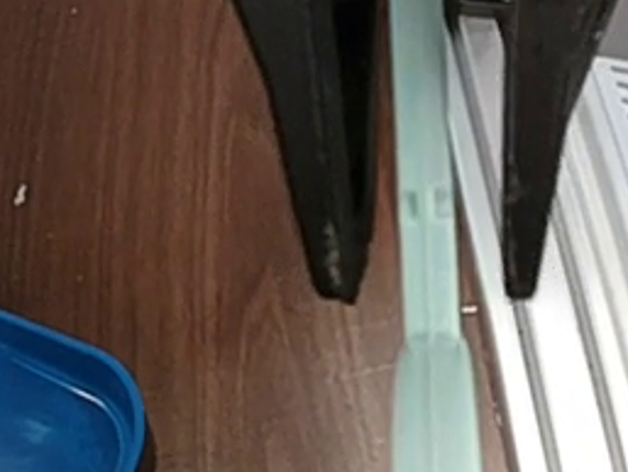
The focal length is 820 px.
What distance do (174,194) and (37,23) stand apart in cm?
11.2

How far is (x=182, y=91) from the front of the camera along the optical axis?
35.1 centimetres

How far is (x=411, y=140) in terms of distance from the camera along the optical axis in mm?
115

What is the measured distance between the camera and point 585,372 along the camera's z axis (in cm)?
31.9

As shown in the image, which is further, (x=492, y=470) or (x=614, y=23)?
(x=614, y=23)

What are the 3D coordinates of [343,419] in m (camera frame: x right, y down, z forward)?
(0.010, 0.066, 0.292)

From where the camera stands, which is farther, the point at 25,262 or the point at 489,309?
the point at 489,309

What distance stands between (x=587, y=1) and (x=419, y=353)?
0.171 ft

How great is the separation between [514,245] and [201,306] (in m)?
0.20

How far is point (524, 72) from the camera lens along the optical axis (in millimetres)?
106

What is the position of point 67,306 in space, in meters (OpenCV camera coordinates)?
(-0.091, 0.025, 0.293)

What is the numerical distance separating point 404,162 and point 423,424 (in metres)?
0.04

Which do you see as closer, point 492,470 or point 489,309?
point 492,470

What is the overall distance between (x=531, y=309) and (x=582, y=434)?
0.06 metres

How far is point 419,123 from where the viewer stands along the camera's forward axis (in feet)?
0.38

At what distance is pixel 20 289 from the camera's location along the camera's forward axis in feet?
0.96

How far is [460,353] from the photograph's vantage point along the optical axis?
106mm

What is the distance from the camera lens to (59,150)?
1.068 ft

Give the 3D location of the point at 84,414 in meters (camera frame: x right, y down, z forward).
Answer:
(-0.080, 0.060, 0.273)

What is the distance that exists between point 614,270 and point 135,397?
0.21 meters

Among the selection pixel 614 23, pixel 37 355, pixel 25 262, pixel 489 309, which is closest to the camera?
pixel 37 355

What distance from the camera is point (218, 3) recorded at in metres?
0.38

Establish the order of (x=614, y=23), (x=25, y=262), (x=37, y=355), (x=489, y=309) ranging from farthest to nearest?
(x=614, y=23) → (x=489, y=309) → (x=25, y=262) → (x=37, y=355)
